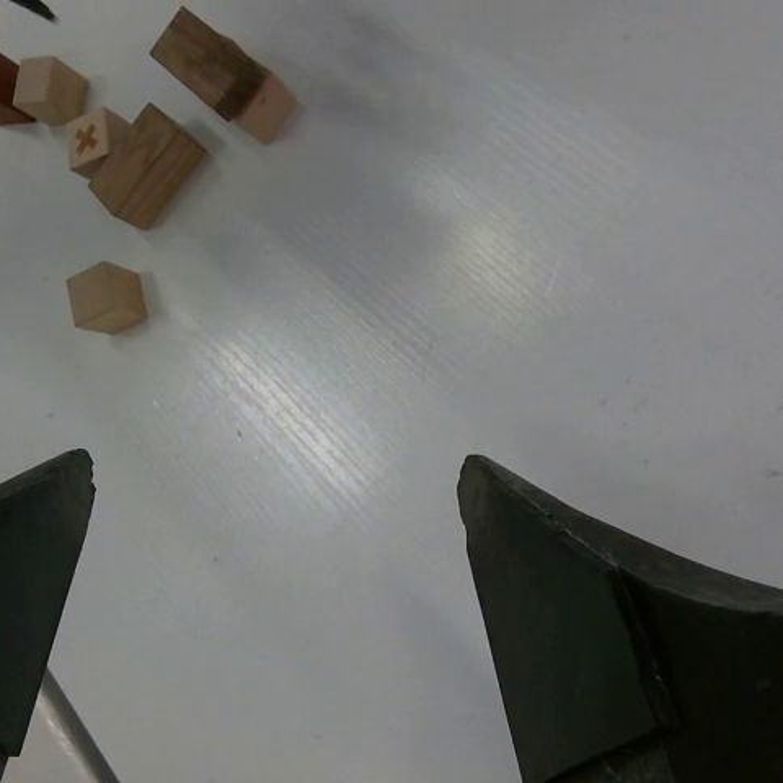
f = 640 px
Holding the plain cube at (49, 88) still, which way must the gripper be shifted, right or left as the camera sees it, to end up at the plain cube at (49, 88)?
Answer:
Left
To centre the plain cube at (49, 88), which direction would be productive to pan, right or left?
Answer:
Left
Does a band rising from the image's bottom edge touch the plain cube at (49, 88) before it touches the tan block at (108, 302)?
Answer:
No
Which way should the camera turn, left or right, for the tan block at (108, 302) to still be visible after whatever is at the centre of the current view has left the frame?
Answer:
Left
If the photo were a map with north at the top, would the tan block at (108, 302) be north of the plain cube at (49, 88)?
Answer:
No
